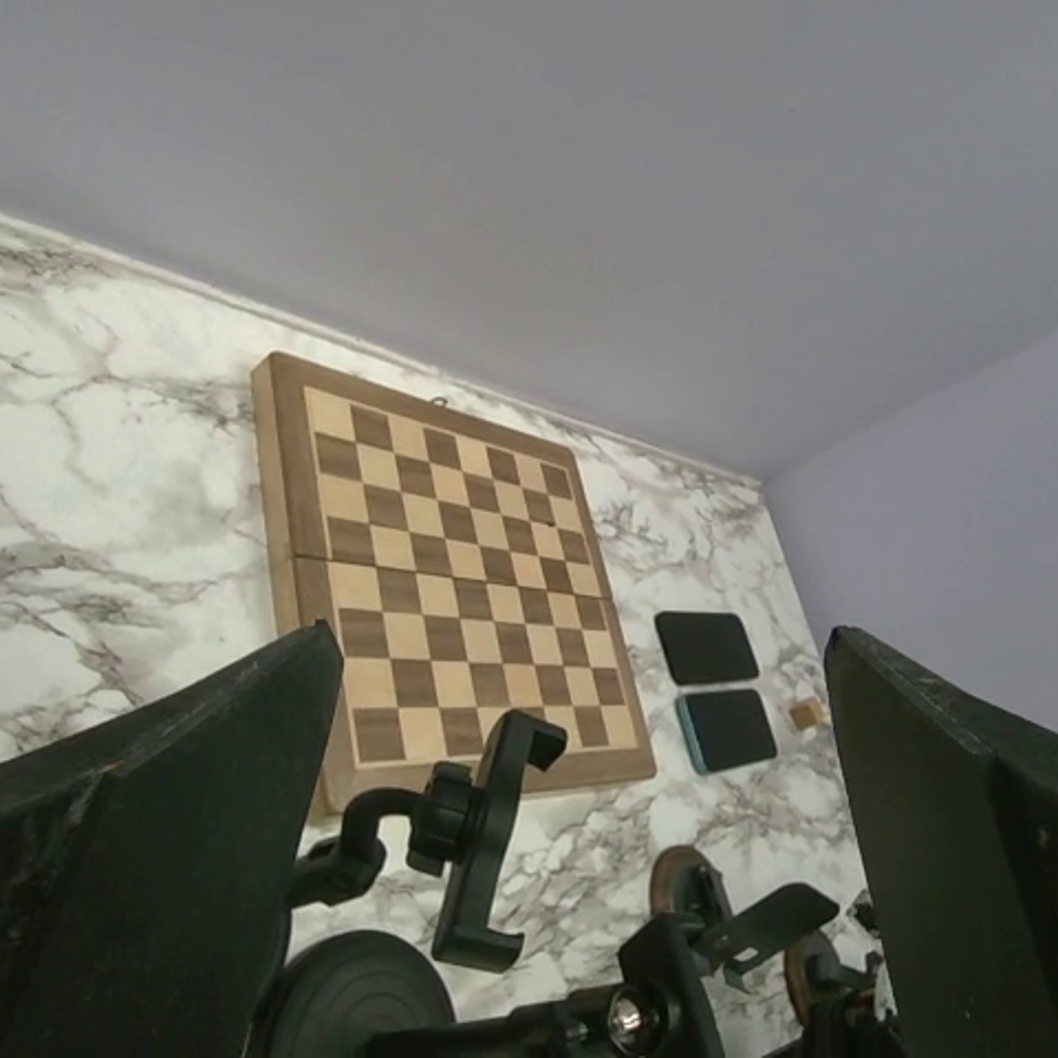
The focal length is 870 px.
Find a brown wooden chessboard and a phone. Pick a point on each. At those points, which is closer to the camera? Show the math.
Brown wooden chessboard: at (430, 530), depth ≈ 57.7 cm
Phone: at (726, 726), depth ≈ 79.3 cm
Depths: 57.7 < 79.3
Closer to the camera: brown wooden chessboard
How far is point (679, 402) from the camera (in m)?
0.880
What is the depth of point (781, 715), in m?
0.904
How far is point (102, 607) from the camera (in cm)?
41.6
